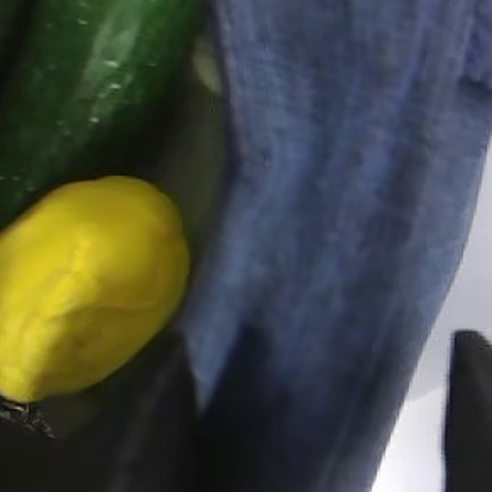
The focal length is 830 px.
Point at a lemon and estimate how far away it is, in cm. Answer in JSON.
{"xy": [78, 281], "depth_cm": 18.4}
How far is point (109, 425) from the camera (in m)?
0.091
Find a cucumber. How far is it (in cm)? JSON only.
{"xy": [117, 17], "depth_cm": 20.4}
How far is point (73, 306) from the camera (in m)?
0.185
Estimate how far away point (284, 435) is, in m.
0.111
